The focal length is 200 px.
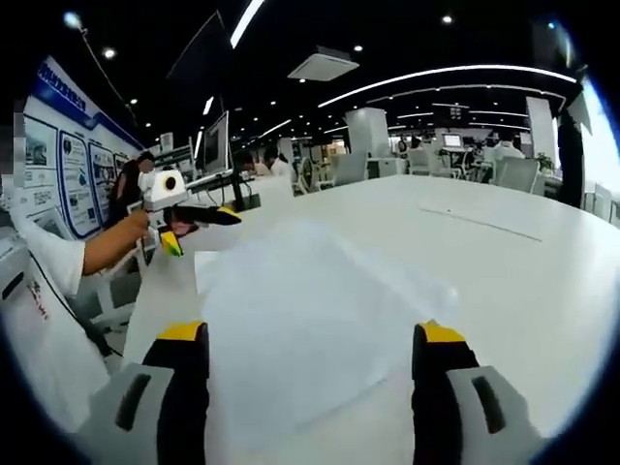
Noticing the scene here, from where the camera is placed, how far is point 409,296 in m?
0.173

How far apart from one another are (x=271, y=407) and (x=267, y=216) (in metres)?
0.477

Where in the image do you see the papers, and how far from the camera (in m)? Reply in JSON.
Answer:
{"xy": [310, 310], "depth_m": 0.182}

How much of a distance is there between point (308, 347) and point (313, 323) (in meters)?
0.027

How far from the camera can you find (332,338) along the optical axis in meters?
0.145

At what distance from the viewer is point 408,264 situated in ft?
0.737

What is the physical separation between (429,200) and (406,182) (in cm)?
33.4

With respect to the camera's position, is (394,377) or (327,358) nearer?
(394,377)

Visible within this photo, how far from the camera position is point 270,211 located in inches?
23.06

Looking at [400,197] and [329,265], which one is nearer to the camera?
[329,265]

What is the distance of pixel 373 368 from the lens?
0.112 metres

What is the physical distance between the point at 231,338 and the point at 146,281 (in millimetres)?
247

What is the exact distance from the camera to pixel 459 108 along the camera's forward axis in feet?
5.987

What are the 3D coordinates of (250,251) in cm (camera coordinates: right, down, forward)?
(-10.0, 2.7, 33.1)

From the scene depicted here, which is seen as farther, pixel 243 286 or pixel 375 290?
pixel 243 286

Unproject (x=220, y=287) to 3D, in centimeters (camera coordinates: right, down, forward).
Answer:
(-11.4, 6.6, 23.5)

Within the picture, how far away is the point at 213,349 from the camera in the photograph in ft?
0.463

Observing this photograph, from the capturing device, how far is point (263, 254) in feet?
1.027
